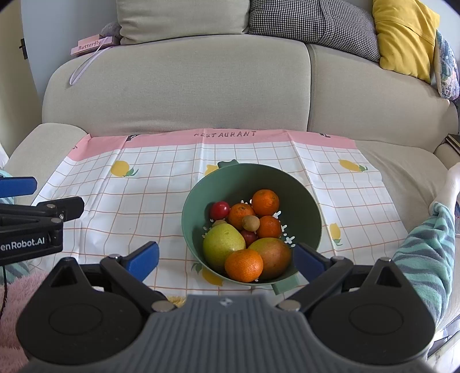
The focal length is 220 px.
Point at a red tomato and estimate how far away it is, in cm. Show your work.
Location: (219, 211)
Edges: (209, 212), (229, 209)
Size in pixels = √((229 - 209)² + (212 - 209)²) = 20 px
Physical size ≈ 3.3 cm
Distance from the camera = focal length · physical size / size in pixels = 220 · 3.3 / 20 = 36.3 cm
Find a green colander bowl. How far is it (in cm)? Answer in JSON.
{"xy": [235, 182], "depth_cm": 36.6}
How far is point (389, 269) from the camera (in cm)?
6.7
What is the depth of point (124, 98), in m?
0.568
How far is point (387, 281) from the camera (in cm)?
6.6
